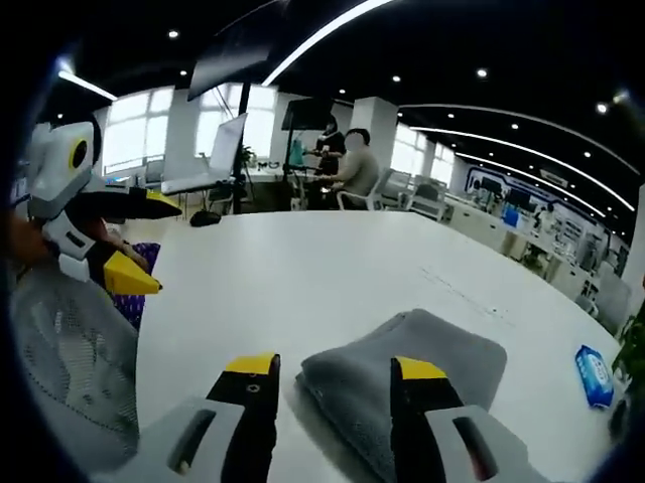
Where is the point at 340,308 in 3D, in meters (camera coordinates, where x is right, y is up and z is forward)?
(0.013, -0.077, 0.312)

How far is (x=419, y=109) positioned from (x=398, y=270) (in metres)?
4.773

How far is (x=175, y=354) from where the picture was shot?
17.4cm

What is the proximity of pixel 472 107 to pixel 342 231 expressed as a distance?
4114 mm

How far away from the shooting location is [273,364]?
0.090m

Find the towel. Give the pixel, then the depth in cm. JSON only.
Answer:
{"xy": [447, 347], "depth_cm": 18.6}

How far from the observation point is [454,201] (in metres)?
2.447

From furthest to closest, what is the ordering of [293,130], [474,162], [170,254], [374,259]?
[474,162]
[293,130]
[374,259]
[170,254]

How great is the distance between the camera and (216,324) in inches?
9.24

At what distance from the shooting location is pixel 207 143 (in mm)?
3108

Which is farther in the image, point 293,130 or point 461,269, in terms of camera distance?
point 293,130

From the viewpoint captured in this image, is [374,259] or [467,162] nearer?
[374,259]

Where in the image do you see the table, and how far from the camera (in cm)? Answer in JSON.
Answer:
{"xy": [302, 272], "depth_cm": 39.2}

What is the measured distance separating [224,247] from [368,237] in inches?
15.58

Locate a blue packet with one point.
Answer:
[595, 374]

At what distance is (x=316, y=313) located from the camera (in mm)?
294

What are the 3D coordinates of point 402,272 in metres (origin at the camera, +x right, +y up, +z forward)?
(0.158, -0.034, 0.453)

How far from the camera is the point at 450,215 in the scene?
7.701 ft

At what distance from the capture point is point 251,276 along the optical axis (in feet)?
1.156

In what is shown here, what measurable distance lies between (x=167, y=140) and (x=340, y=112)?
11.948ft
